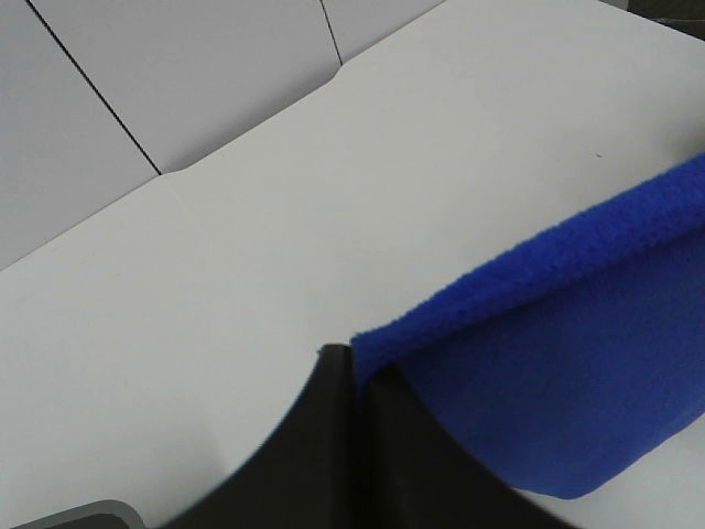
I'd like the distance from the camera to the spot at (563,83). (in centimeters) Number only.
86

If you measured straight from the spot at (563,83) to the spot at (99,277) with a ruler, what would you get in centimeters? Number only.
79

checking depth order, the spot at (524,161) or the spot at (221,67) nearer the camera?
spot at (524,161)

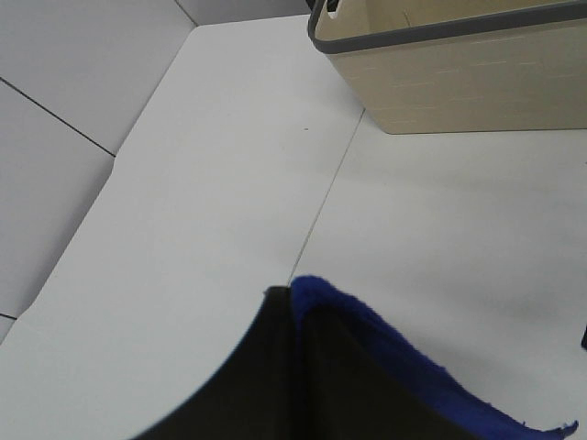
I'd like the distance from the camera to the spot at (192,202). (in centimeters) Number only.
85

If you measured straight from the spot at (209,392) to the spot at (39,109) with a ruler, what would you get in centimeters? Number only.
101

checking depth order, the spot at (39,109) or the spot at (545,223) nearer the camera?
spot at (545,223)

